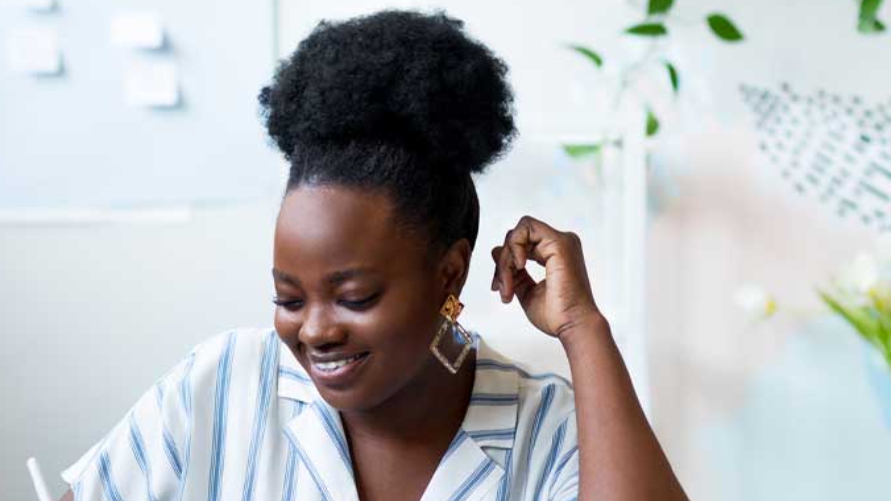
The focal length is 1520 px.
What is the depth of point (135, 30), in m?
2.814
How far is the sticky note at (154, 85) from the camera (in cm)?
282.2
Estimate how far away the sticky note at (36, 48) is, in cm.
282.2
